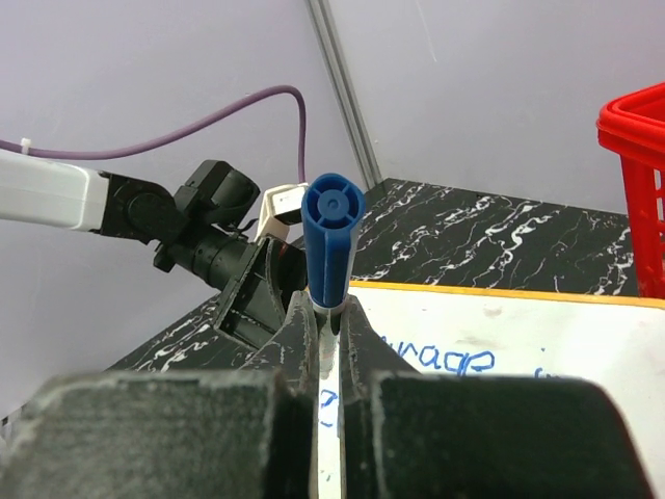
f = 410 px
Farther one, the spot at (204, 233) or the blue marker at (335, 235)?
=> The spot at (204, 233) is further away.
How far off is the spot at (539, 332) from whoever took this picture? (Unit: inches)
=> Roughly 10.4 in.
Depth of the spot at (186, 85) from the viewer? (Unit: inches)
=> 26.3 in.
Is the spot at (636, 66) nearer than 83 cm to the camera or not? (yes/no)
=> Yes
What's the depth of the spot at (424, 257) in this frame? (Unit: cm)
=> Looks like 62.6 cm.
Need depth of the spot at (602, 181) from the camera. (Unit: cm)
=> The camera is 55.6 cm from the spot at (602, 181).
